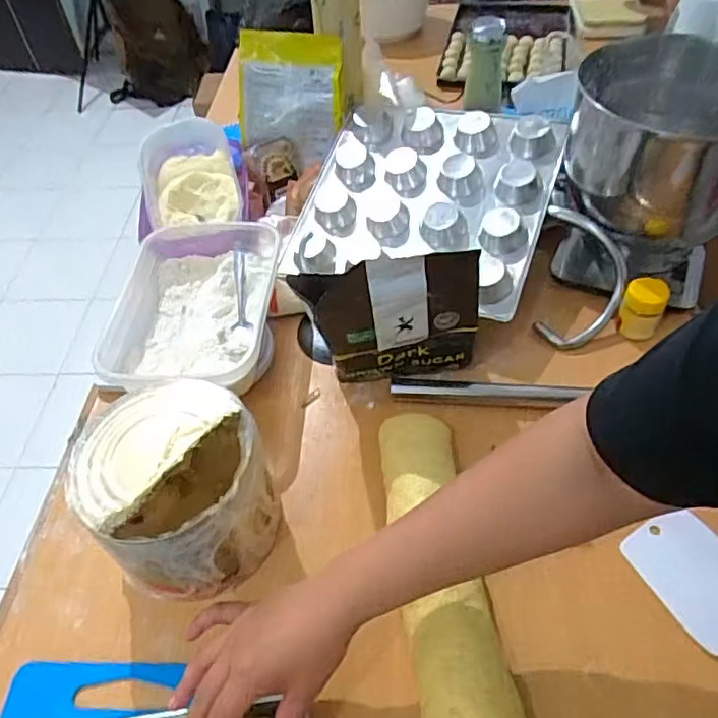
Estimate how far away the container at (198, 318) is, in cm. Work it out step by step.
Edges: (94, 354), (273, 352)
True size ≈ 20.7 cm
Apparent size = √((273 - 94)² + (354 - 352)²) = 179 px
Focal length ≈ 610 px
Depth = focal length × true size / apparent size = 610 × 20.7 / 179 = 70.5 cm
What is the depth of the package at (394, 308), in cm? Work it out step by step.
Edges: (285, 281), (479, 254)
True size ≈ 20.0 cm
Apparent size = √((479 - 285)² + (281 - 254)²) = 196 px
Depth = focal length × true size / apparent size = 610 × 20.0 / 196 = 62.2 cm
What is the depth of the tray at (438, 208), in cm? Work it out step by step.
Edges: (318, 175), (543, 223)
True size ≈ 29.3 cm
Apparent size = √((543 - 318)² + (223 - 175)²) = 230 px
Depth = focal length × true size / apparent size = 610 × 29.3 / 230 = 77.7 cm
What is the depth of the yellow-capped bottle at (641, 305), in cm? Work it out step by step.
Edges: (655, 277), (630, 340)
True size ≈ 7.7 cm
Apparent size = √((655 - 630)² + (340 - 277)²) = 68 px
Depth = focal length × true size / apparent size = 610 × 7.7 / 68 = 69.1 cm
